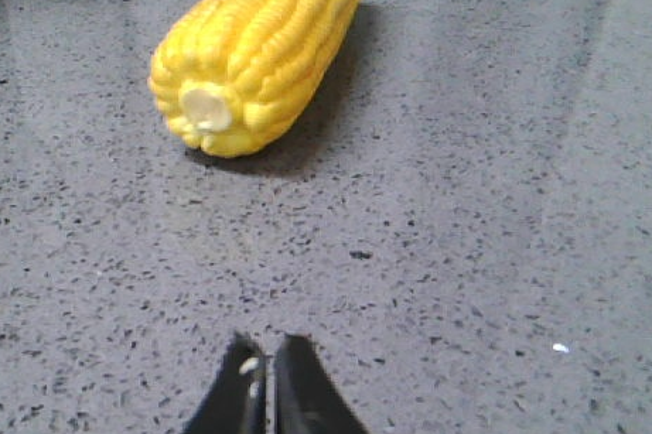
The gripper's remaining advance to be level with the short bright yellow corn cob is 0.112 m.
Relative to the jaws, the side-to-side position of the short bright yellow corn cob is 0.007 m left.
